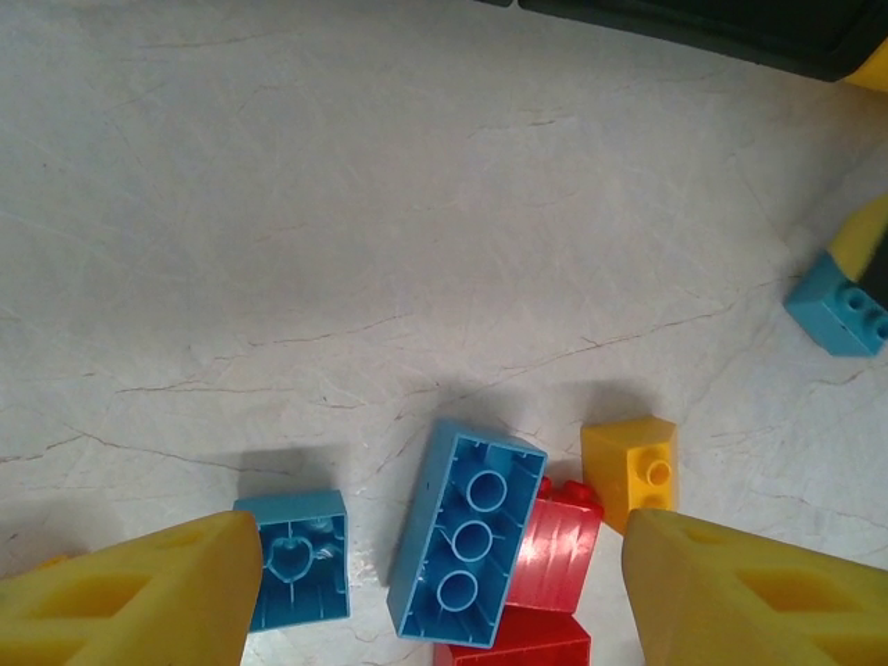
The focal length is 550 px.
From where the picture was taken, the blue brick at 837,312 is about 20.2 centimetres away.
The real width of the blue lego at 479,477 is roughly 3.5 centimetres.
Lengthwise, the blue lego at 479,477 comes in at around 6.5 centimetres.
